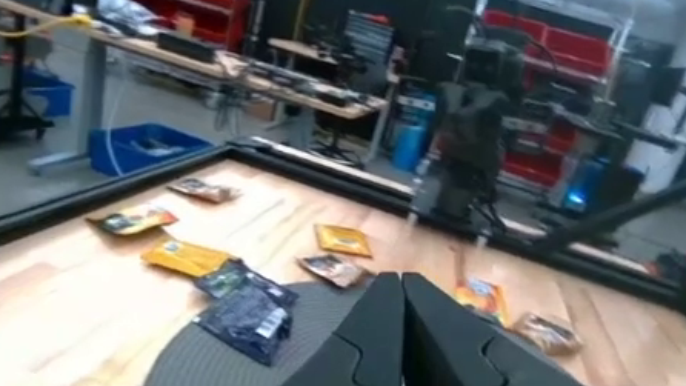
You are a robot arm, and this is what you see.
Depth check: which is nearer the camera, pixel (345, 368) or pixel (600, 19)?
pixel (345, 368)
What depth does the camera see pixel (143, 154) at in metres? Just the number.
2.87
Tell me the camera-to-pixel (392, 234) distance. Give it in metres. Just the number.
0.69
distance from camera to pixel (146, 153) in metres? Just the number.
2.90
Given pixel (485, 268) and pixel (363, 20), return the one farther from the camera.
pixel (363, 20)
